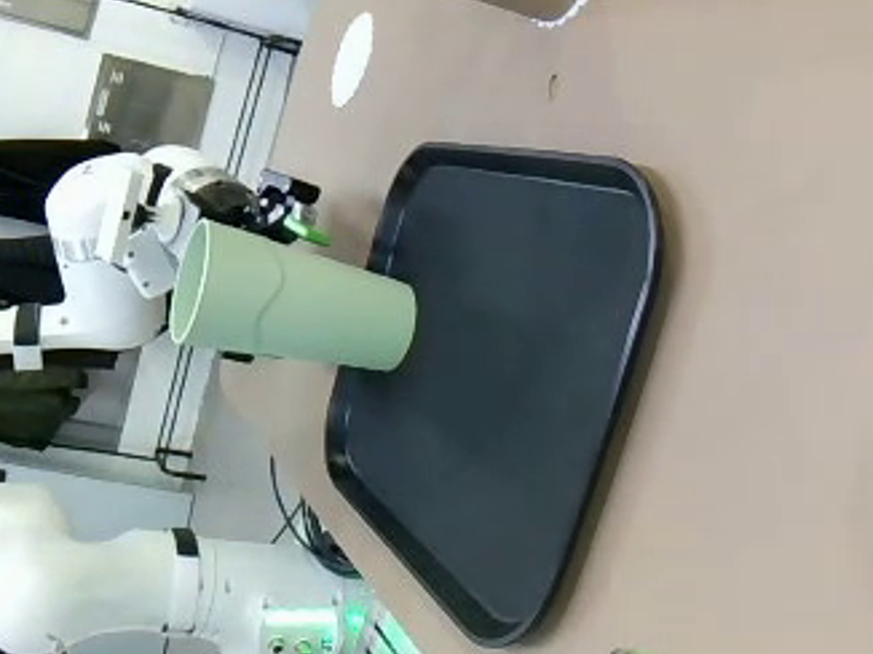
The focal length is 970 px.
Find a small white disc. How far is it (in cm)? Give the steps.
Position in the image: (357, 54)
Edge pixels: (336, 105), (368, 10)
Size in pixels = sqrt((368 - 336)**2 + (105 - 10)**2) = 100 px
Actual size ~ 9.9 cm
Depth = focal length * actual size / size in pixels = 970 * 9.9 / 100 = 96.0 cm
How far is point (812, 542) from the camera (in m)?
0.328
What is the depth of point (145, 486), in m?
4.364
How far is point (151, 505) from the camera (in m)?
4.384
